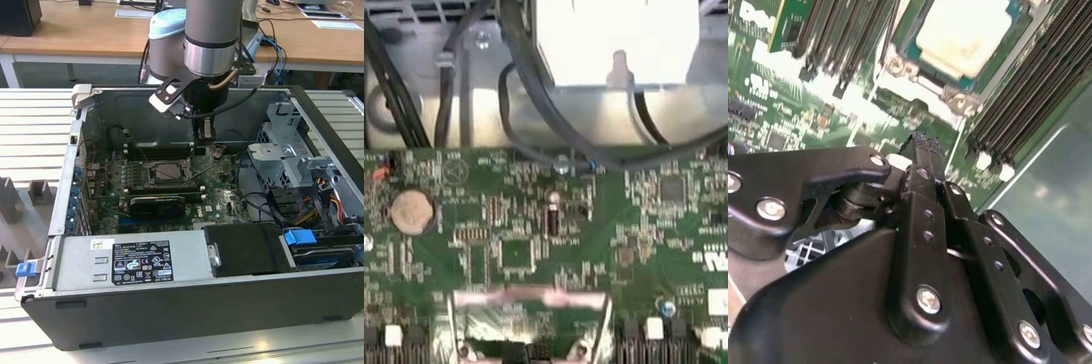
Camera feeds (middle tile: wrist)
Is the motherboard at (x=587, y=239) less than 10 cm away from where the picture was taken? Reply YES or NO.
=> NO
Of the surface at (x=474, y=153) and the surface at (x=549, y=110), which lies nearer to the camera?
=> surface at (x=549, y=110)
What distance is the surface at (x=533, y=192) from the camera at, in cm? Just the number.
=> 21.7
Tell me how far into the scene the surface at (x=395, y=149) sits, measured from the camera. In cm, please. Just the number.
=> 21.2
Give me the depth of the surface at (x=697, y=111). In cm, please. Just the number.
=> 23.9
what's the real distance the surface at (x=474, y=153) to the motherboard at (x=587, y=239)
In cm, please. Just the number.
=> 6.7
Compute the depth of the surface at (x=410, y=50) in camera coordinates. In cm, please. Just the number.
=> 23.0
